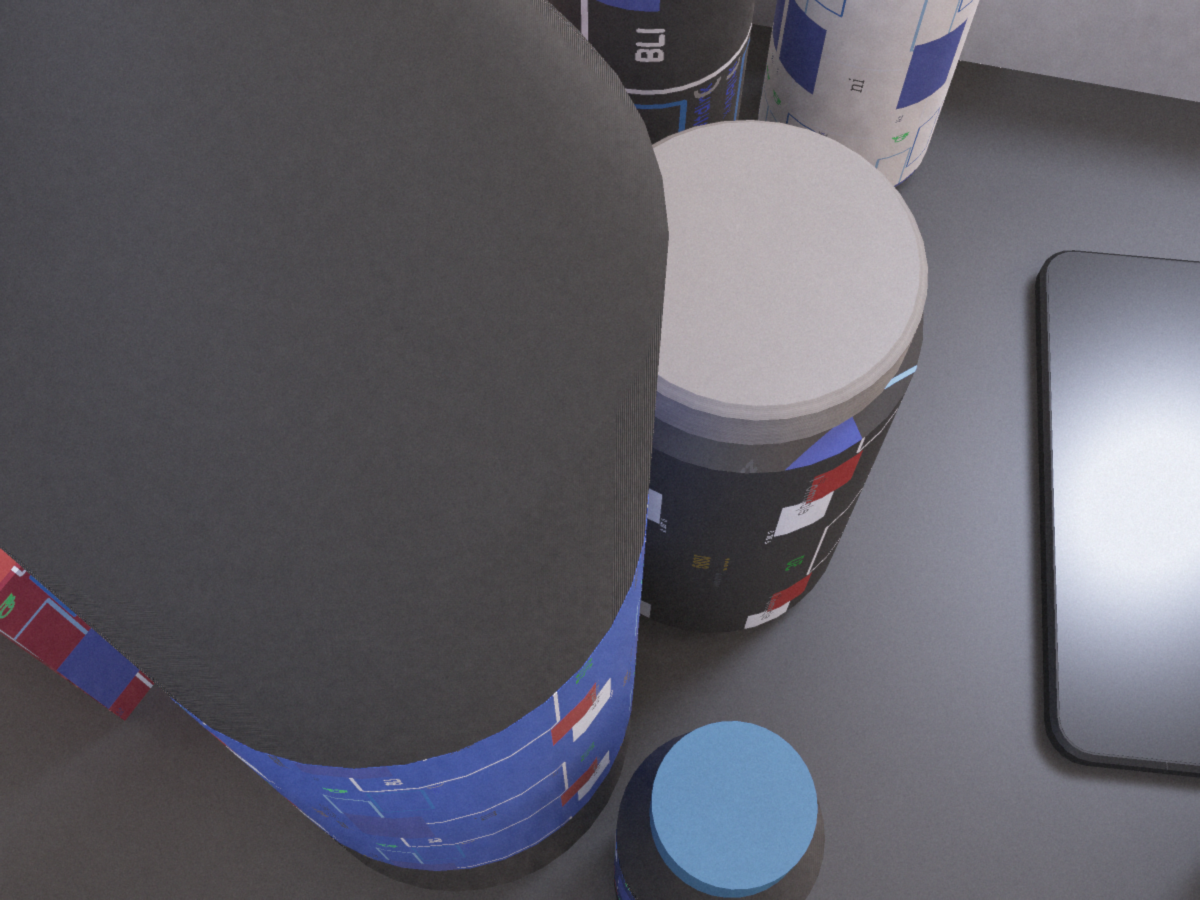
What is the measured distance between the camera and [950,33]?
368 mm

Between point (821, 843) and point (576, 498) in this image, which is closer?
point (576, 498)

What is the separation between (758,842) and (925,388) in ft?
0.624

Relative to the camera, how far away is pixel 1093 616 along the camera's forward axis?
1.220 feet

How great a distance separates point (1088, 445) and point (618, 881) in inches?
7.13

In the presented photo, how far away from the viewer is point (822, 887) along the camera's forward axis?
35.2 cm

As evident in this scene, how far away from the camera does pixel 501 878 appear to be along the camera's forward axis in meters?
0.343

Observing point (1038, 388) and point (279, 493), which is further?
point (1038, 388)

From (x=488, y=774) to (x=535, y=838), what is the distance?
0.083 metres

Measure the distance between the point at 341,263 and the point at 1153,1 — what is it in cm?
36.8

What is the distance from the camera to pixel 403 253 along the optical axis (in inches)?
4.80

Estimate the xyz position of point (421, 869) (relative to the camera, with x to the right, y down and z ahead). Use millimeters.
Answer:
(-40, 94, 315)

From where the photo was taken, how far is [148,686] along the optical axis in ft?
1.215

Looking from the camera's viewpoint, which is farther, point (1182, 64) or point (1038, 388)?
point (1182, 64)

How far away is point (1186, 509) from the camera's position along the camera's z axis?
0.384 m

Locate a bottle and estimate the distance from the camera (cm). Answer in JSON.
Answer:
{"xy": [719, 820], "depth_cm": 25.4}

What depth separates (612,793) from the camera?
1.186ft

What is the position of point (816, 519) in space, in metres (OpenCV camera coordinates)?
(0.047, 0.015, 0.309)
